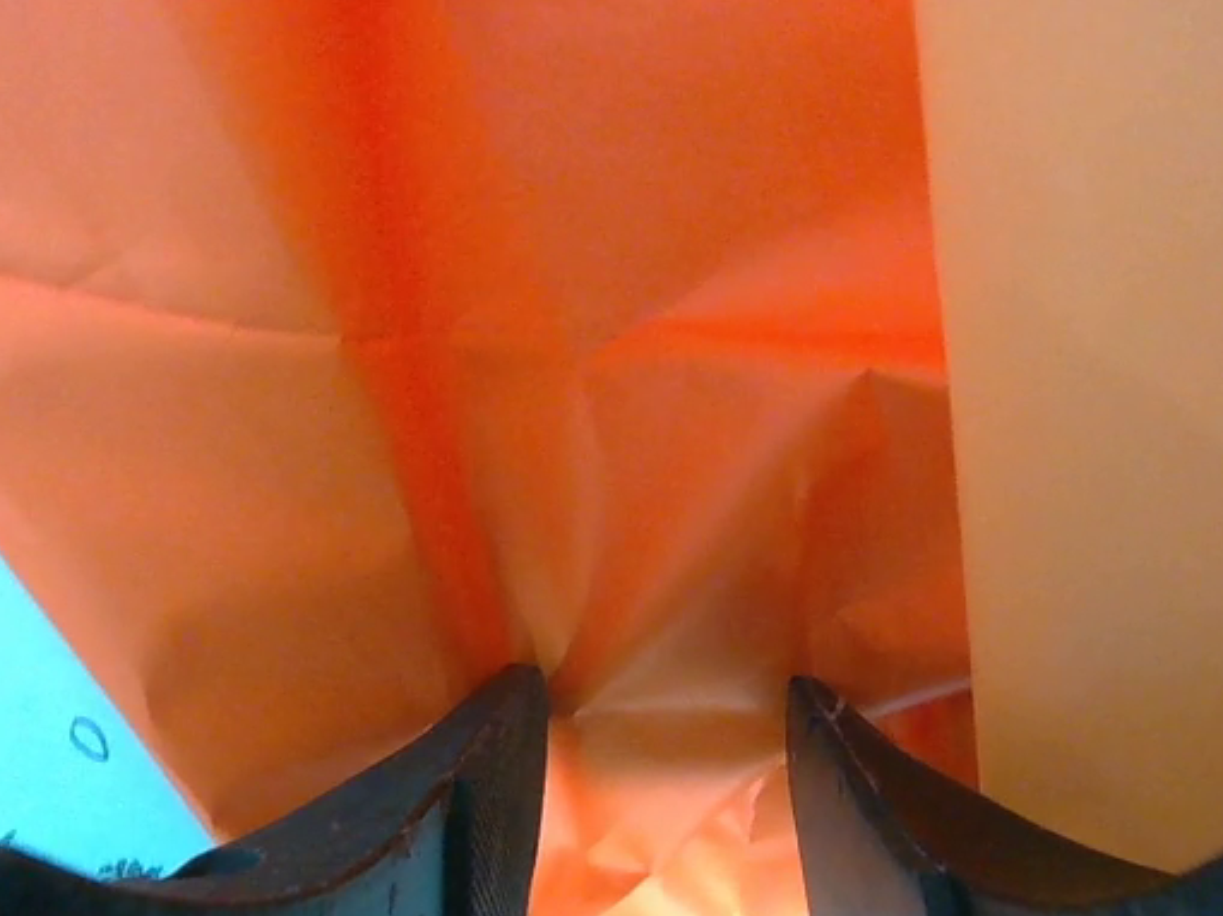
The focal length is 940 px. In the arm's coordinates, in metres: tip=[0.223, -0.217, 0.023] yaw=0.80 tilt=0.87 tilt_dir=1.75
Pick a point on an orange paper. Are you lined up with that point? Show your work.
Orange paper: at (371, 347)
Where the gripper would land if lowered vertically: (661, 690)
Gap right in the image ≈ -0.042 m
Gap up in the image ≈ 0.053 m
Image right, in the arm's axes = (cos(yaw), sin(yaw)) = (cos(0.80), sin(0.80)) = (0.697, 0.717)
Image up, in the arm's axes = (-sin(yaw), cos(yaw)) = (-0.717, 0.697)
Move = gap right × image right + gap up × image up = -0.042 × (0.697, 0.717) + 0.053 × (-0.717, 0.697) = (-0.067, 0.007) m
Target = tip + move = (0.223, -0.217) + (-0.067, 0.007) = (0.156, -0.210) m
Length of the move = √((-0.067)² + 0.007²) = 0.067 m
Lined up (within 0.02 m)? 0.067 ≥ 0.02, so no
